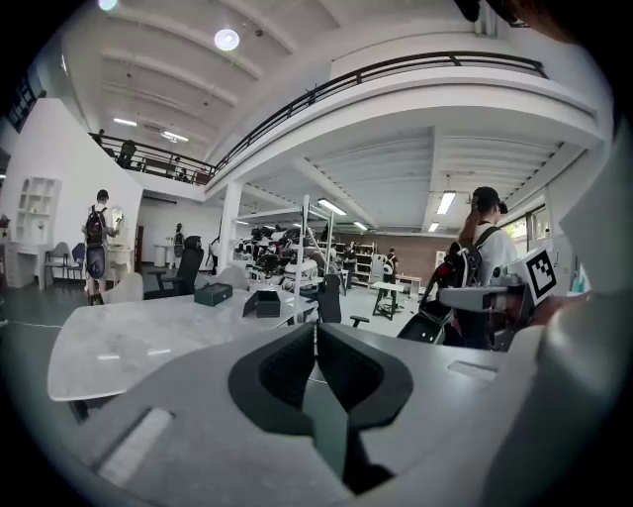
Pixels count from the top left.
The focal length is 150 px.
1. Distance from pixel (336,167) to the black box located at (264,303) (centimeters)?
Around 254.6 cm, point to point.
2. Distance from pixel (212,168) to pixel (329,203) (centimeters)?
Around 443.7 cm, point to point.
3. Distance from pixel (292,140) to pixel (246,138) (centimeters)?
Around 222.9 cm, point to point.
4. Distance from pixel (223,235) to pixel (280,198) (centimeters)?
Around 219.2 cm, point to point.
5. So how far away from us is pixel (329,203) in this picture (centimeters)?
Roughly 321.4 cm.
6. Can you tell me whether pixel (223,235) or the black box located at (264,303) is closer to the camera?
The black box located at (264,303), it seems.
